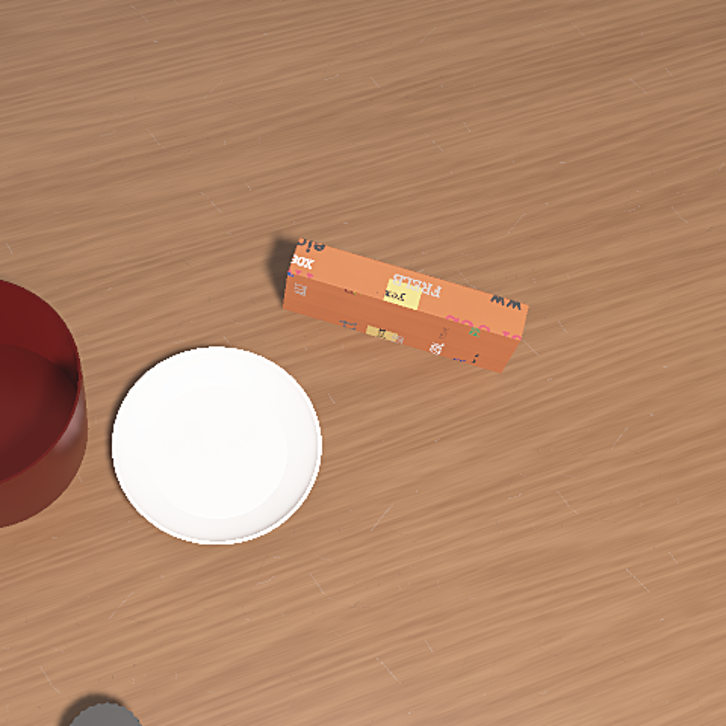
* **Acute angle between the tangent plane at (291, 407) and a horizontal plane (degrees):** 37
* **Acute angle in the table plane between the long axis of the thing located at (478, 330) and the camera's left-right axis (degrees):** 15
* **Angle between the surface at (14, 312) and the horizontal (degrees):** 88
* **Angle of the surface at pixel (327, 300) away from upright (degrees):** 0
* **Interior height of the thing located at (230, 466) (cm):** 1.8
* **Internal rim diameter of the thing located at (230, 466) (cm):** 14.1
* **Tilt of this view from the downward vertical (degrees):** 24
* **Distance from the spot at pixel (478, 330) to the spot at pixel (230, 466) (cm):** 19.9
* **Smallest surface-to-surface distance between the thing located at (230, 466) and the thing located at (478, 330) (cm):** 5.1
